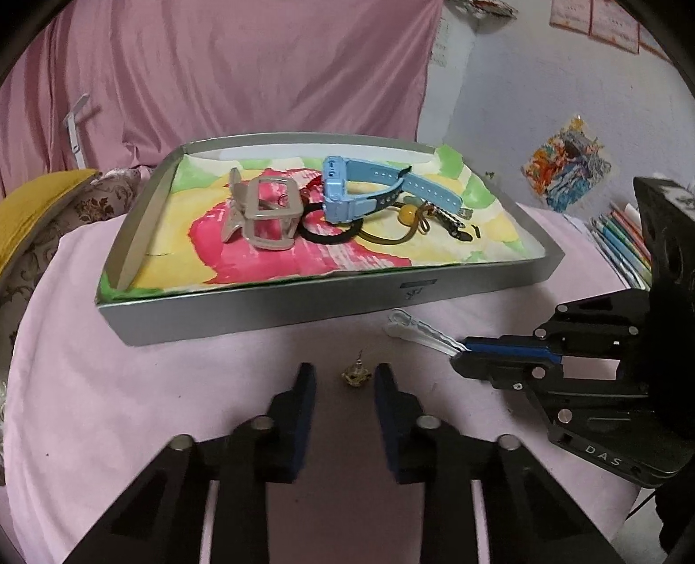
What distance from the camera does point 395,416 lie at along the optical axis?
0.262ft

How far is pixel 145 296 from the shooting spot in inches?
3.61

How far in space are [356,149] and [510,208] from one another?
201 mm

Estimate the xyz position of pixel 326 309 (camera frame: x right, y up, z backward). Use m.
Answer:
(-0.011, -0.014, -0.137)

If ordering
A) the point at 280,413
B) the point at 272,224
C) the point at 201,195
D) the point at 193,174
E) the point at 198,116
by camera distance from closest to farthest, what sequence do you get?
the point at 280,413, the point at 272,224, the point at 201,195, the point at 193,174, the point at 198,116

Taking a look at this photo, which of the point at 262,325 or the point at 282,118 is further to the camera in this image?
the point at 282,118

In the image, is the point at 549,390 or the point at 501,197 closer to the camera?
the point at 549,390

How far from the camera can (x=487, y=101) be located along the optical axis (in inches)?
35.86

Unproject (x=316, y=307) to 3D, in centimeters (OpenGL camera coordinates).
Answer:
(-1.5, -1.3, -13.3)

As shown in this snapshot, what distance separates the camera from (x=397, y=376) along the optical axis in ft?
0.427

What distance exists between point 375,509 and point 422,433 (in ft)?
0.169

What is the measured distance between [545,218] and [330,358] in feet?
1.328

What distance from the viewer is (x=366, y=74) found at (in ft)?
2.903

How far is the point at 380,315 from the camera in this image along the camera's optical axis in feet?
0.508

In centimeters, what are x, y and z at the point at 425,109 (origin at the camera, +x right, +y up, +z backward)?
(37.3, 83.9, -108.5)

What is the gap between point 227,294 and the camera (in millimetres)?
105

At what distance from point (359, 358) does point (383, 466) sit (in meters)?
0.056

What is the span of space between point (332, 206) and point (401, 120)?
3.812 ft

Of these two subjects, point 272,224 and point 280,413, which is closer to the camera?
point 280,413

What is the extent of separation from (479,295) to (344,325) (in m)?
0.107

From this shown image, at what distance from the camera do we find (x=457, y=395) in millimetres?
127

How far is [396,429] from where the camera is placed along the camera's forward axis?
0.243ft

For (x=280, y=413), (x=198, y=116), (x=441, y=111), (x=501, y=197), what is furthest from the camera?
(x=441, y=111)
